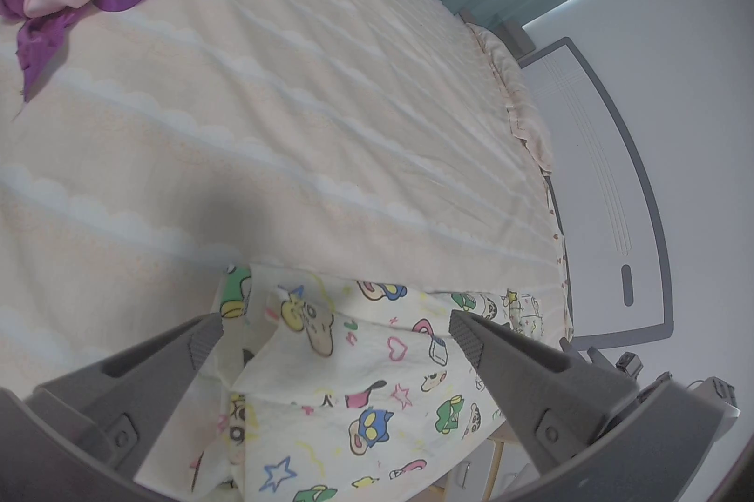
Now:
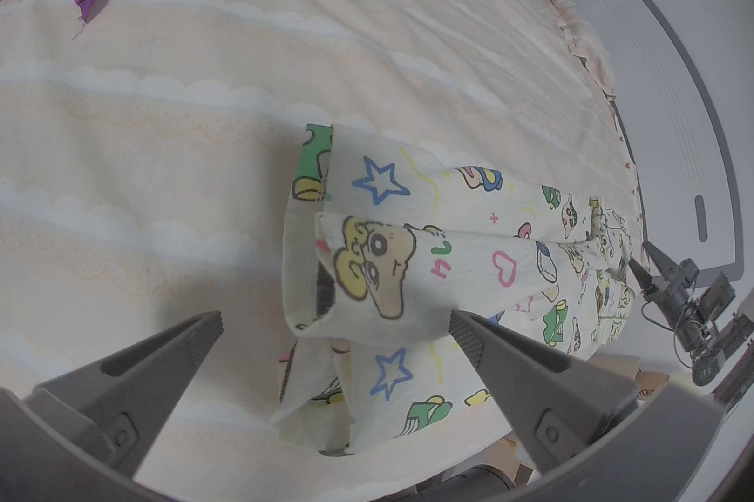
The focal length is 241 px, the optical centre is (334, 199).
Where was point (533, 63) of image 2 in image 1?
[467, 160]
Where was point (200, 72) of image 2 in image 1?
[125, 201]
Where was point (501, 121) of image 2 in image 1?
[417, 237]
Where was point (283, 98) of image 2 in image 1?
[200, 237]
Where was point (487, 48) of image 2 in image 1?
[421, 155]
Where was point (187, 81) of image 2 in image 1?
[113, 209]
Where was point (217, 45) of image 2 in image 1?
[144, 168]
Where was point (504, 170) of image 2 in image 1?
[411, 285]
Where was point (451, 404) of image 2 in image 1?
[335, 489]
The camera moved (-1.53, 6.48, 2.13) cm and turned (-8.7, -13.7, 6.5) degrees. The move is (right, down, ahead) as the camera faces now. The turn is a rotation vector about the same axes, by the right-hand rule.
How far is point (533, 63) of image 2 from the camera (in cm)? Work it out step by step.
In image 1: (467, 160)
Lens distortion: too large to triangulate
Depth by eye ≈ 27.8 cm
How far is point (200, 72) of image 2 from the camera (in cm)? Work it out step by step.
In image 1: (125, 201)
Lens distortion: too large to triangulate
Depth by eye ≈ 11.5 cm
